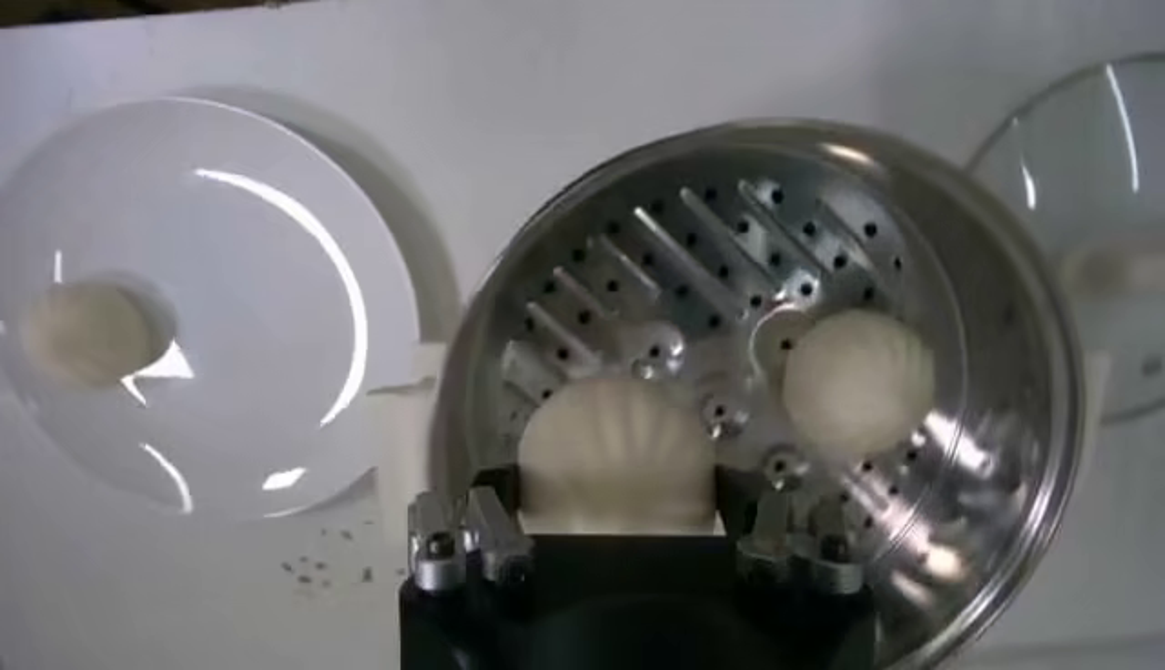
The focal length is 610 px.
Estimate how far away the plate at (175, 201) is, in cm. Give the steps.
Actual span: about 32.2 cm
Opposite edges: (209, 102), (209, 512)
Span in the image = 512 - 102 = 410 px
Distance from the camera = focal length * actual span / span in the image = 610 * 32.2 / 410 = 47.9 cm
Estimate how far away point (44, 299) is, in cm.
43.0
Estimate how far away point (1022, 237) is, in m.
0.252
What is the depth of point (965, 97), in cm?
44.8
